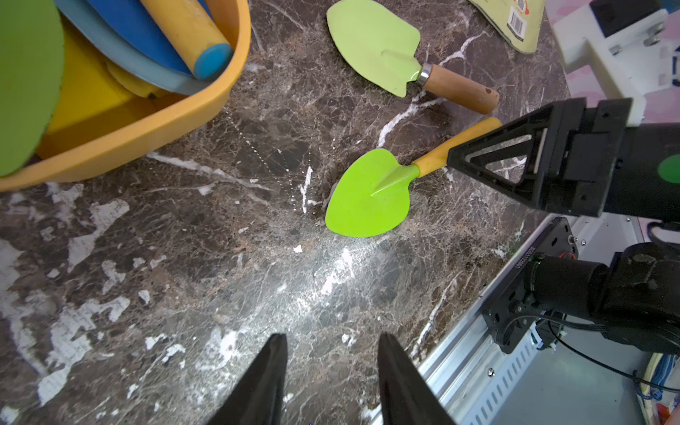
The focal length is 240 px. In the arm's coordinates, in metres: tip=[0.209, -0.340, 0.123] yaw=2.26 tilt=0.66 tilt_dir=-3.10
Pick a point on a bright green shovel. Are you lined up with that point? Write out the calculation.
Bright green shovel: at (367, 199)
Spot straight below the gripper: (277, 283)
Gap right in the image ≈ 0.079 m
Gap up in the image ≈ 0.066 m
Image right, in the arm's axes = (cos(yaw), sin(yaw)) = (cos(2.26), sin(2.26)) = (-0.636, 0.772)
Image up, in the arm's axes = (-sin(yaw), cos(yaw)) = (-0.772, -0.636)
Move = gap right · image right + gap up · image up = 0.079 · (-0.636, 0.772) + 0.066 · (-0.772, -0.636) = (-0.101, 0.019) m
Goal = tip + move = (0.209, -0.340) + (-0.101, 0.019) = (0.108, -0.321) m
Distance to move = √((-0.101)² + 0.019²) = 0.103 m
Lined up (within 0.02 m)? 0.103 ≥ 0.02, so no
